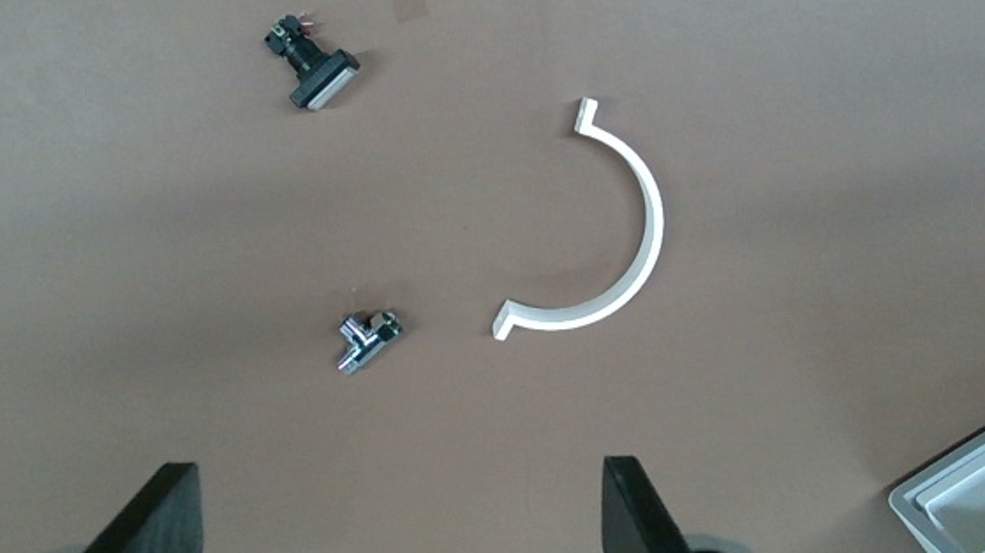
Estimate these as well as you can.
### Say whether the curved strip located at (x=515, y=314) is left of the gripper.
No

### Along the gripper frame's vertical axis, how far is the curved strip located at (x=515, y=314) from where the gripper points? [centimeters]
Down: 4.4 centimeters

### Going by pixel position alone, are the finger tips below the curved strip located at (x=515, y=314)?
Yes

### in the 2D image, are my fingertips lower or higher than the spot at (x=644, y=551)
Higher

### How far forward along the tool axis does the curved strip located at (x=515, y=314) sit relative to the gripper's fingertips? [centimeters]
35.9 centimeters

